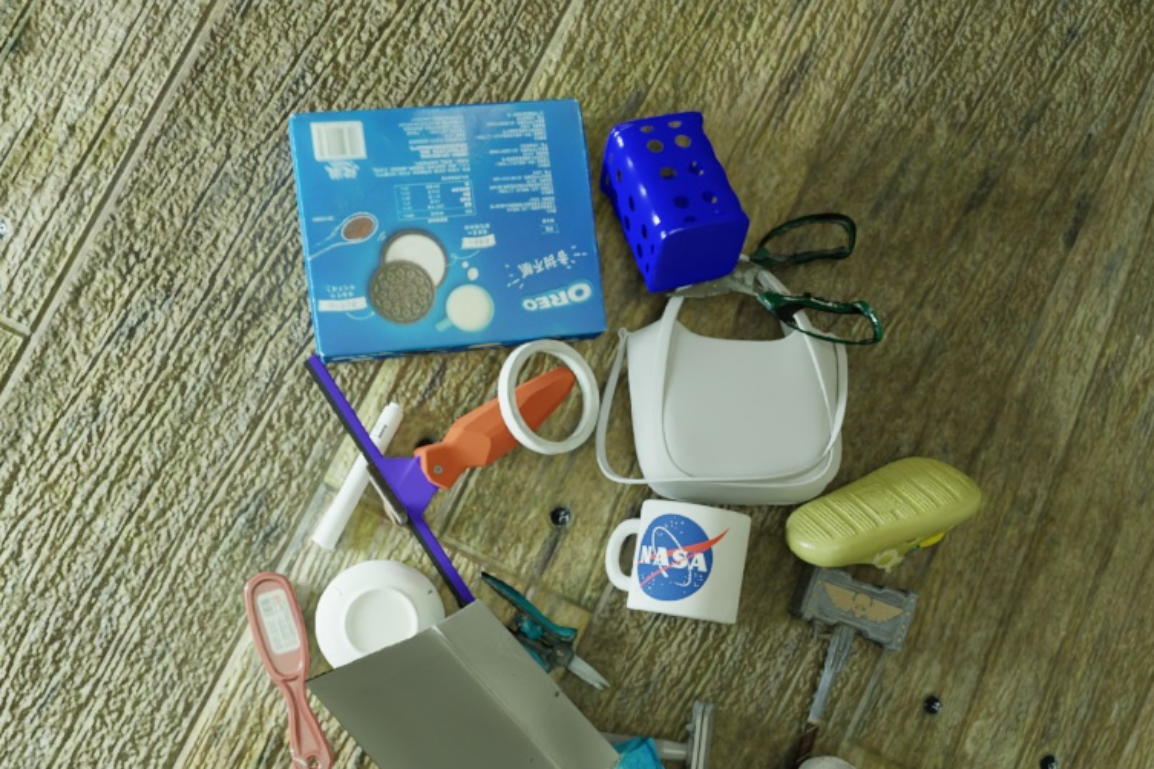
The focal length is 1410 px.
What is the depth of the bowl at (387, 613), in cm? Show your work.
Edge pixels: (314, 634), (434, 584)
Physical size parallel to the image plane: about 10.5 cm
Apparent size = sqrt((434 - 314)^2 + (634 - 584)^2) = 130 px
Distance from the camera = focal length * physical size / apparent size = 1410 * 10.5 / 130 = 113.9 cm
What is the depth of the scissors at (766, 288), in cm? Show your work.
Edge pixels: (690, 285), (878, 342)
Physical size parallel to the image plane: about 16.9 cm
Apparent size = sqrt((878 - 690)^2 + (342 - 285)^2) = 196 px
Distance from the camera = focal length * physical size / apparent size = 1410 * 16.9 / 196 = 121.6 cm
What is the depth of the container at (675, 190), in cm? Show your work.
Edge pixels: (636, 119), (709, 281)
Physical size parallel to the image plane: about 14.7 cm
Apparent size = sqrt((709 - 636)^2 + (281 - 119)^2) = 178 px
Distance from the camera = focal length * physical size / apparent size = 1410 * 14.7 / 178 = 116.4 cm
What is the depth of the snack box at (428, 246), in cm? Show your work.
Edge pixels: (301, 240), (594, 212)
Physical size parallel to the image plane: about 24.1 cm
Apparent size = sqrt((594 - 301)^2 + (240 - 212)^2) = 294 px
Distance from the camera = focal length * physical size / apparent size = 1410 * 24.1 / 294 = 115.6 cm
